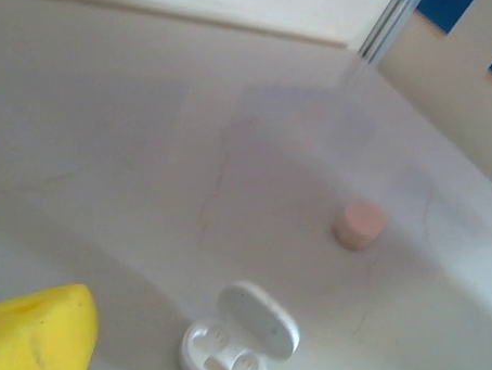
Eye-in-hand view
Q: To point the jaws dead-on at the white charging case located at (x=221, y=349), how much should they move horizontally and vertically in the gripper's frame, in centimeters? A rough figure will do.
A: left 5 cm, down 16 cm
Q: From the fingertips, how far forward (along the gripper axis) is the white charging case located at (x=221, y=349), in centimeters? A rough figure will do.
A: 11 cm
